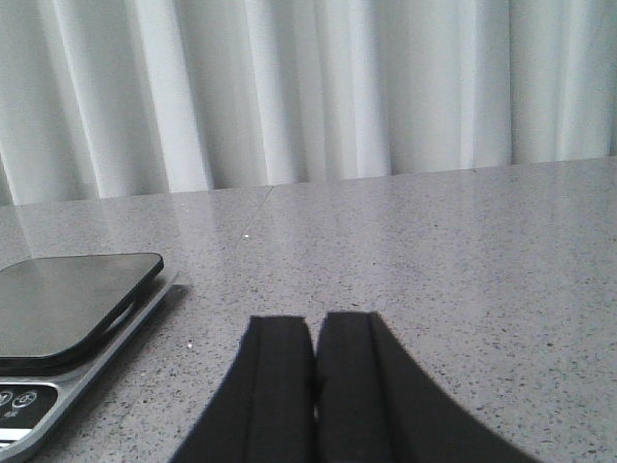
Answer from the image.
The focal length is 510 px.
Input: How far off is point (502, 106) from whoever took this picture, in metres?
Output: 0.664 metres.
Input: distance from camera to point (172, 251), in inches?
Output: Roughly 20.4 inches.
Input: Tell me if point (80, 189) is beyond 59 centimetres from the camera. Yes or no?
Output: yes
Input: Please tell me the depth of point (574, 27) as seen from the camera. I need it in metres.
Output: 0.617 metres or so.
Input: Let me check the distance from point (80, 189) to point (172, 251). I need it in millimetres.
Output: Just about 362 millimetres.
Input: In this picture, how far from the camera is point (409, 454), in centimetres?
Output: Somewhere near 6.8 centimetres.
